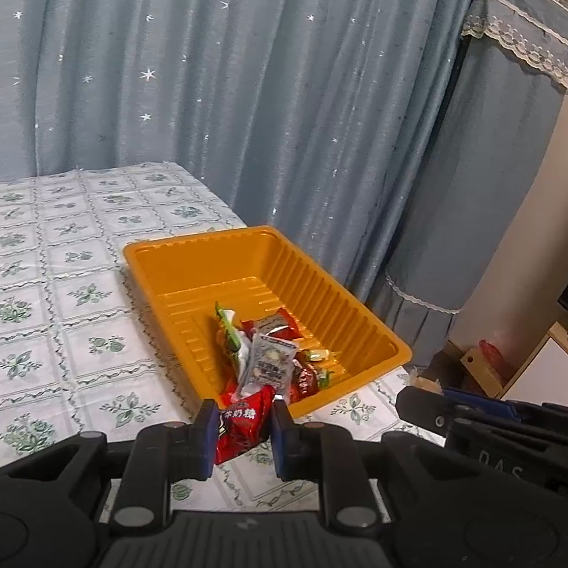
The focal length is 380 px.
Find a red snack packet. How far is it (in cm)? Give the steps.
Pixel: (243, 420)
Edges: (232, 404), (256, 445)
Span in the image = √((256 − 232)² + (445 − 404)²) = 48 px
Physical span ≈ 1.9 cm
Distance from the camera = focal length × physical span ÷ span in the image = 380 × 1.9 ÷ 48 = 15.0 cm
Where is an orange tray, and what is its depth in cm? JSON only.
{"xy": [251, 270], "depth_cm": 52.2}
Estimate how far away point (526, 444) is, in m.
0.10
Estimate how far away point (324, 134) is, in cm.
111.9
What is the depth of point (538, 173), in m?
1.03
